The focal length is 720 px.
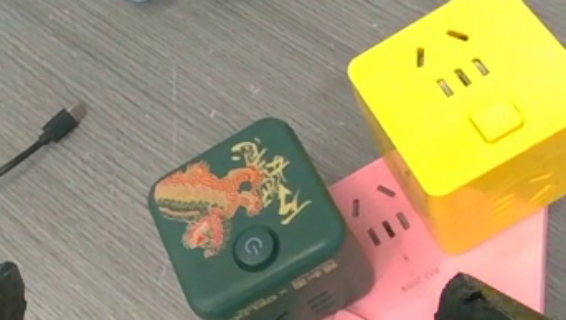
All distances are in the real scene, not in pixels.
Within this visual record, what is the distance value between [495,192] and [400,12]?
131 millimetres

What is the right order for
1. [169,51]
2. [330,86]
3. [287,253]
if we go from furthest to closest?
[169,51], [330,86], [287,253]

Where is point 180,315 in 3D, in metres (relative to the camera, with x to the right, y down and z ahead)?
(-0.047, 0.071, 0.318)

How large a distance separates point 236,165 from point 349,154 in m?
0.095

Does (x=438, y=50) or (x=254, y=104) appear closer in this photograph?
(x=438, y=50)

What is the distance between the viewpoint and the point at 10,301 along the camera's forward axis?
0.141 meters

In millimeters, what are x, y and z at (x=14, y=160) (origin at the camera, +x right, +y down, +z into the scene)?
(-131, 0, 341)

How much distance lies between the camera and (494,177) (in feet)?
0.721

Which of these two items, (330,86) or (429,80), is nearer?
(429,80)

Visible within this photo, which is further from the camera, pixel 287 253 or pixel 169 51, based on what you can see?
pixel 169 51

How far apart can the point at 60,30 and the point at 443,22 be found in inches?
8.41

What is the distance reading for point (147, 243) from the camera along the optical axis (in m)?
0.330

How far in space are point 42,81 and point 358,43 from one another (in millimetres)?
162

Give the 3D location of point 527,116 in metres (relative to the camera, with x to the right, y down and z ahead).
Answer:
(0.072, -0.013, 0.217)

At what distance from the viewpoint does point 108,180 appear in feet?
1.122

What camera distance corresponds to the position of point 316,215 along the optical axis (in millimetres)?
224

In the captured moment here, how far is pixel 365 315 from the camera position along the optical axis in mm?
264

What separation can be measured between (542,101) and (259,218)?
0.302ft

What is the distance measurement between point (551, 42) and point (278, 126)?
0.292 feet

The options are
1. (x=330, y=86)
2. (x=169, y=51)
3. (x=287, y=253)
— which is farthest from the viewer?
(x=169, y=51)

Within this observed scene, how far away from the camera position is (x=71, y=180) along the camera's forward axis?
34.6 cm

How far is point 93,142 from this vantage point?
0.349 m

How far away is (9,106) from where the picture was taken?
364mm
